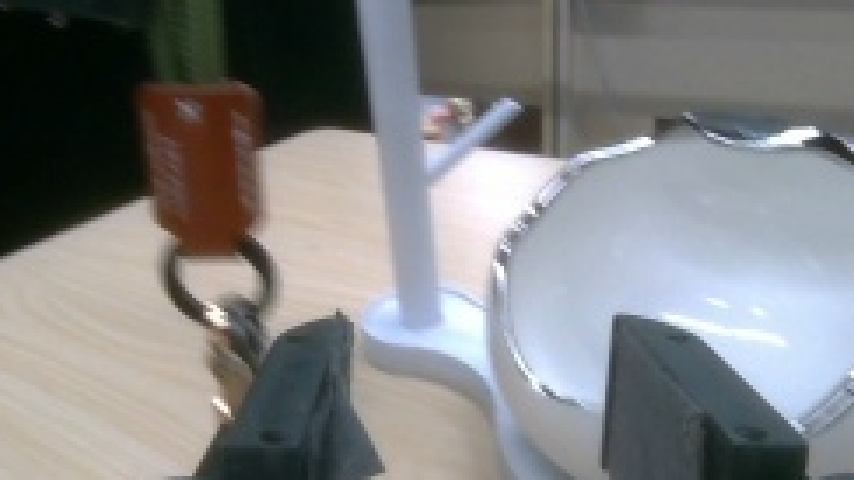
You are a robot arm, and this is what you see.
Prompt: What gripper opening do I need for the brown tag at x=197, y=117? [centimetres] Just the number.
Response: 2.2

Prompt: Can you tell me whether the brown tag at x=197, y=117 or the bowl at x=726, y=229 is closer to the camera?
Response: brown tag

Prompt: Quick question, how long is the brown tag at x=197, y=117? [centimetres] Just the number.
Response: 3.5

